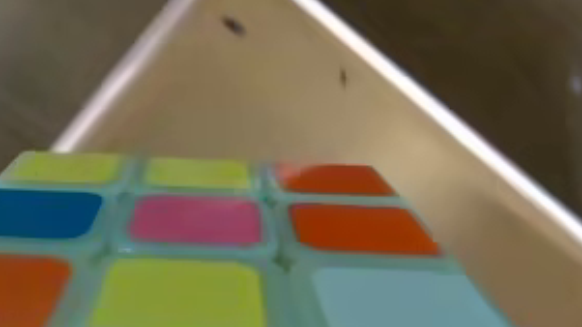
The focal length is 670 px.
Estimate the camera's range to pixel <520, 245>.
About 28.8 centimetres.
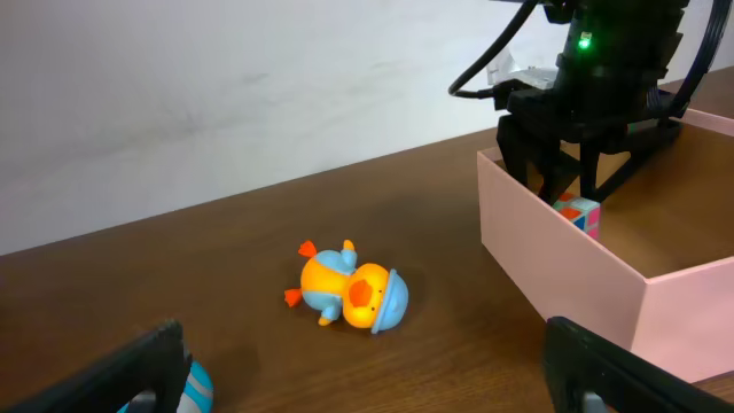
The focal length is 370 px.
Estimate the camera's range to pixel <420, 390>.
About 26.0 centimetres.
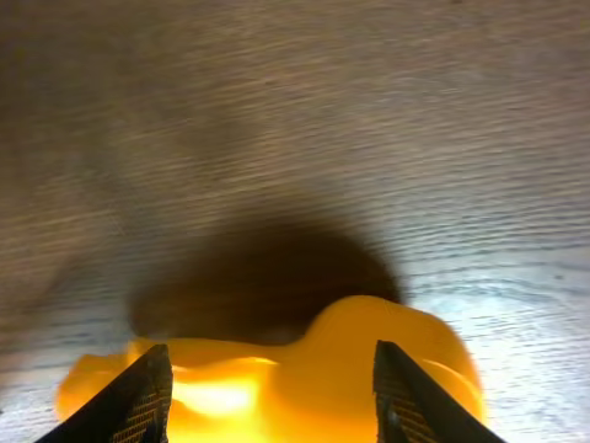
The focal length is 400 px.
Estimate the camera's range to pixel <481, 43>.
About 14.1 centimetres.
